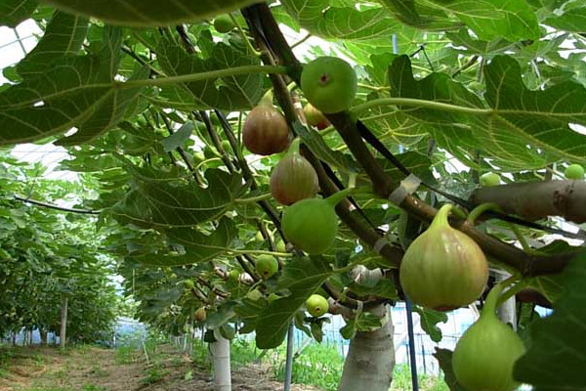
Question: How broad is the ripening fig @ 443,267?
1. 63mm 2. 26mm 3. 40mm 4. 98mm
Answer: 1

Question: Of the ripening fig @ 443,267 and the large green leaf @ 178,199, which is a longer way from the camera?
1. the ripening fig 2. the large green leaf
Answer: 2

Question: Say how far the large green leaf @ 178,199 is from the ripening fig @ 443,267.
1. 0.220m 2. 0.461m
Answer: 2

